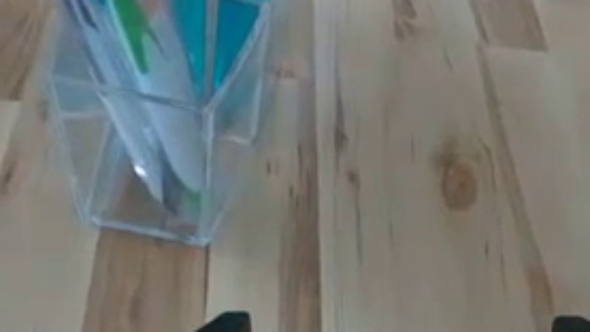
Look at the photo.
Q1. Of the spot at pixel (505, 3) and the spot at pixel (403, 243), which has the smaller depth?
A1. The spot at pixel (403, 243)

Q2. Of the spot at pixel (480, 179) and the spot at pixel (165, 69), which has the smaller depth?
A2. The spot at pixel (165, 69)

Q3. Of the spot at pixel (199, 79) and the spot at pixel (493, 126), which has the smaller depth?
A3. The spot at pixel (199, 79)

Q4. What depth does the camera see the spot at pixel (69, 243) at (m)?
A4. 0.275 meters

